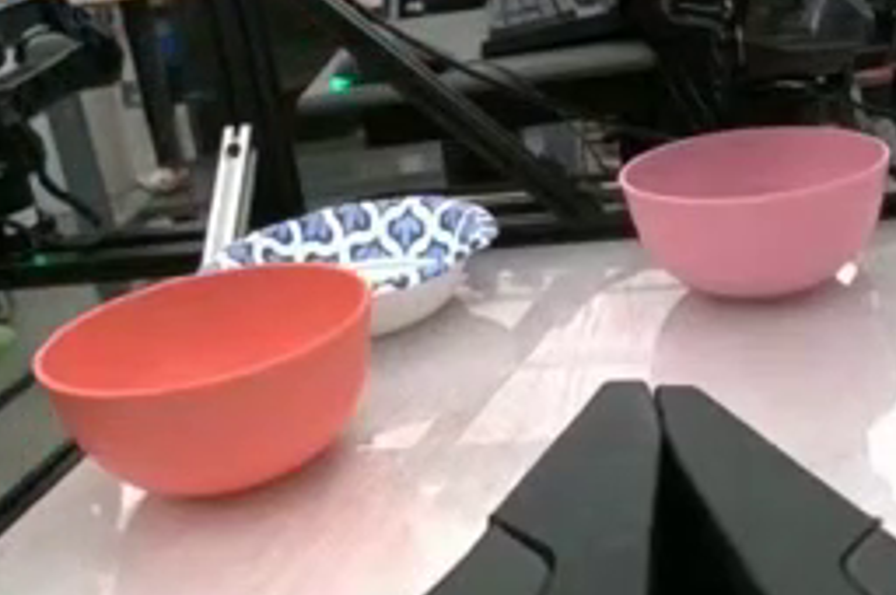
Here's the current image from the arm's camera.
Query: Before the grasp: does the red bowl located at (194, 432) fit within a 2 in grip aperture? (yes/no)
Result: no
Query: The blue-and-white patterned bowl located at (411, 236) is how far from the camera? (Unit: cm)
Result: about 73.8 cm
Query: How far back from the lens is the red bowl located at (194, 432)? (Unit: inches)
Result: about 18.8 in
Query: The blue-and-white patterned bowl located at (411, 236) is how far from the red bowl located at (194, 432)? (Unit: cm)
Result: about 28.2 cm
